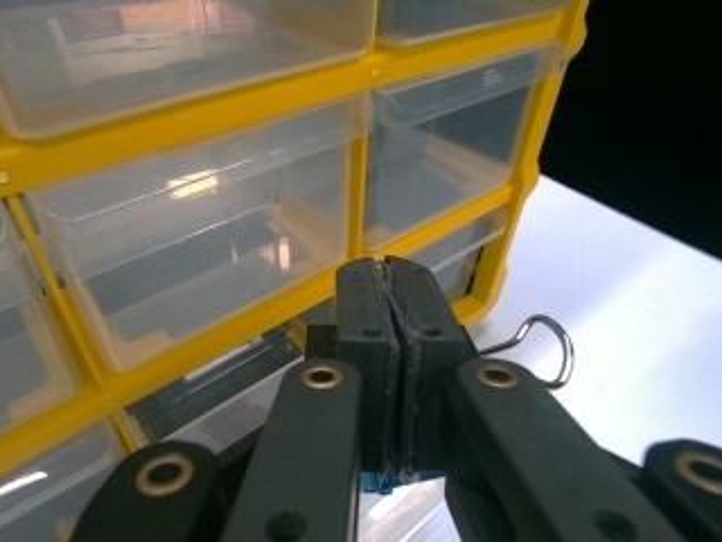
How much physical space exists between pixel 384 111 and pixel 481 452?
144 mm

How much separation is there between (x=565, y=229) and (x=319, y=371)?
1.469 feet

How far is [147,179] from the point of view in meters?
0.14

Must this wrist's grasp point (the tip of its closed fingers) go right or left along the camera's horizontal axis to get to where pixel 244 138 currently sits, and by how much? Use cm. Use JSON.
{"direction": "left", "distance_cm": 3.8}

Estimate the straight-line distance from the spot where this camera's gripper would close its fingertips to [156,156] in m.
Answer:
0.07

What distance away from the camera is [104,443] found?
6.88 inches

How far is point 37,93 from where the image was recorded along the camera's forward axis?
11.2 centimetres

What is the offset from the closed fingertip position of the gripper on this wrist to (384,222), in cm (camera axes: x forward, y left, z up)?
(11.8, -0.9, 3.0)

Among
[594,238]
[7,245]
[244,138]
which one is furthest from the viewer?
[594,238]

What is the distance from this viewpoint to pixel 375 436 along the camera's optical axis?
83mm

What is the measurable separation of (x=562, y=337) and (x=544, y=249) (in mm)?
107

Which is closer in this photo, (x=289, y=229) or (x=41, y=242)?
(x=41, y=242)

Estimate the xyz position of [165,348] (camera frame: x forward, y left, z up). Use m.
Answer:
(0.184, 0.075, -0.030)

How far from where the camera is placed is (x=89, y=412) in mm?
168

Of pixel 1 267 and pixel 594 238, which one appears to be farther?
pixel 594 238

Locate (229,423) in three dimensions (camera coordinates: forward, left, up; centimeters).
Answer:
(20.0, 5.5, -6.3)

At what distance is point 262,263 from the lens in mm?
197

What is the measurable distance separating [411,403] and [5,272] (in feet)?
0.39

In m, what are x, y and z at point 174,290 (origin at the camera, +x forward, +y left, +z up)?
(0.173, 0.067, -0.007)

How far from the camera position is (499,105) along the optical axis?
24.4 cm

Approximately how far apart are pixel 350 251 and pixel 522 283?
8.98 inches

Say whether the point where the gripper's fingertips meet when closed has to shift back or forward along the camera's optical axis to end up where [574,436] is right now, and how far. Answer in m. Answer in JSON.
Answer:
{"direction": "back", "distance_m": 0.052}

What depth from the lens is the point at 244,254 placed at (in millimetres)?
187

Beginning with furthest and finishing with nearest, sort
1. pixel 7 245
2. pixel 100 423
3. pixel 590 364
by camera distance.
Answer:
1. pixel 590 364
2. pixel 100 423
3. pixel 7 245

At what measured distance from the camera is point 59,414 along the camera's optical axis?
16.3 cm

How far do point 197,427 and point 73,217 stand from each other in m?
0.10

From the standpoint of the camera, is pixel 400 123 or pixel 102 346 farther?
pixel 400 123
